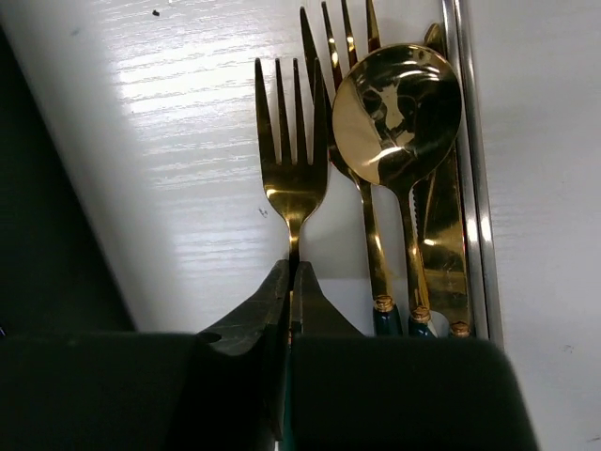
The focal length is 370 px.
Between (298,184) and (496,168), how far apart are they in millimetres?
69

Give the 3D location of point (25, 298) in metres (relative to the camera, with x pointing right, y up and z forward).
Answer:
(-0.089, -0.024, 0.114)

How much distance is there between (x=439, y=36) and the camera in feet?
0.36

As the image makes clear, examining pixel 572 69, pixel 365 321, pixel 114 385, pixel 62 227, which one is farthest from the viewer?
pixel 365 321

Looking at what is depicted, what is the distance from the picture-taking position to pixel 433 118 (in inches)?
4.28

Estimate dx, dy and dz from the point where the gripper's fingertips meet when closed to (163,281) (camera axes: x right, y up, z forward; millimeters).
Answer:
(-56, -6, 8)

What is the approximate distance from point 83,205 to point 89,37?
0.203 feet

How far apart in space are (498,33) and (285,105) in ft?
0.23

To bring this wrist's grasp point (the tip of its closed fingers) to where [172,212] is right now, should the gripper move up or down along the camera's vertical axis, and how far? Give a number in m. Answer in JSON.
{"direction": "up", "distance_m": 0.023}

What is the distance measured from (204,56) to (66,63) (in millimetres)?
48

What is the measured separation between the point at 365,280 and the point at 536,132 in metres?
0.08

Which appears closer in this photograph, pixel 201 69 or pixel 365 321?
pixel 201 69

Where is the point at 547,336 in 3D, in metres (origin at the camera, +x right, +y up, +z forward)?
(0.101, -0.048, 0.153)

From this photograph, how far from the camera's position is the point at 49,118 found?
13.1 centimetres

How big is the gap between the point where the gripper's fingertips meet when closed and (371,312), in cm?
3.8

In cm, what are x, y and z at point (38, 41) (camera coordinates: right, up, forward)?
(-9.0, 6.0, 12.1)

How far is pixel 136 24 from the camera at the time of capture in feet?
0.38

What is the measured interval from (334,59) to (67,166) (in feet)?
0.35

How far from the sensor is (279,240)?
144mm

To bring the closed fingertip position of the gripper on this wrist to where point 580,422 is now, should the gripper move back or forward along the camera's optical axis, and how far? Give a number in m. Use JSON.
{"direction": "forward", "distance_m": 0.022}

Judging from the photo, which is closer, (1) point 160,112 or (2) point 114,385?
(2) point 114,385

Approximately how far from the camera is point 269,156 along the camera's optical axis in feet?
0.42

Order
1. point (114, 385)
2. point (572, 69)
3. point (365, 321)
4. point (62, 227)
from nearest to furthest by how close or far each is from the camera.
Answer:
point (114, 385)
point (572, 69)
point (62, 227)
point (365, 321)

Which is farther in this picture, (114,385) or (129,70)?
(129,70)

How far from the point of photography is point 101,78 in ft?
0.41

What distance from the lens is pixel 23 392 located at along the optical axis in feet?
0.10

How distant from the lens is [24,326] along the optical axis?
4.46 inches
